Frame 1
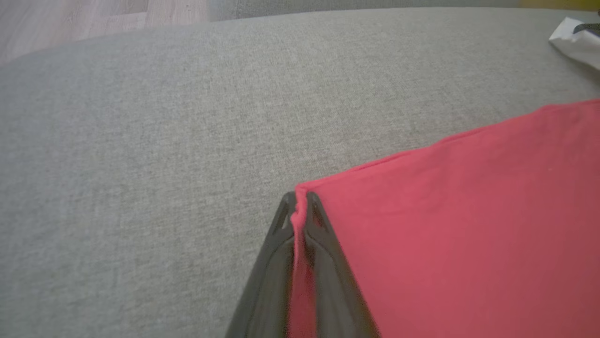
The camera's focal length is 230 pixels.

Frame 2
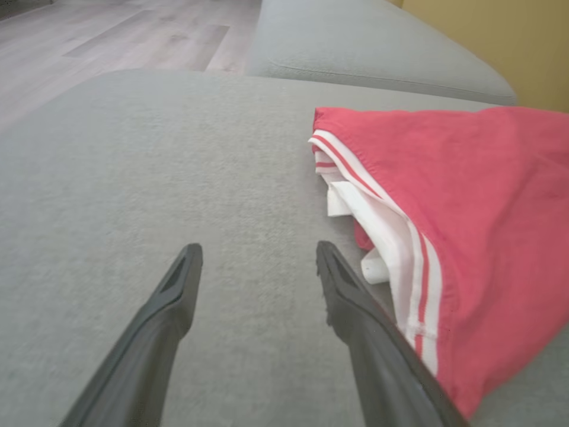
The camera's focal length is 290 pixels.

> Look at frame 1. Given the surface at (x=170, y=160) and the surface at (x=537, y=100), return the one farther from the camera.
The surface at (x=537, y=100)
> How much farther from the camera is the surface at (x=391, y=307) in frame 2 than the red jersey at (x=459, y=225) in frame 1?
5.0 cm
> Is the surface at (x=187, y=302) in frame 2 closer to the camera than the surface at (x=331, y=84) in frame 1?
Yes
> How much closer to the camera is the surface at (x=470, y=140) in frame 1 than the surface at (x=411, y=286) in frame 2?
2.0 cm
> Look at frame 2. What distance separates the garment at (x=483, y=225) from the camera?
Around 15.9 cm
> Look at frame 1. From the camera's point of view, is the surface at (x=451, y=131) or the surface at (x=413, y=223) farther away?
The surface at (x=451, y=131)
